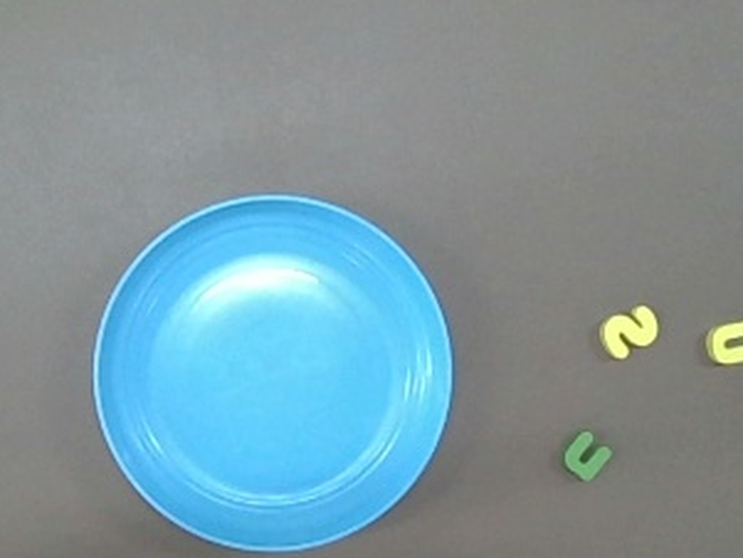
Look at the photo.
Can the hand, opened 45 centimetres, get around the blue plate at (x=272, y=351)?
yes
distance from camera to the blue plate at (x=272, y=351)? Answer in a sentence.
The blue plate at (x=272, y=351) lies at roughly 0.545 metres from the camera.
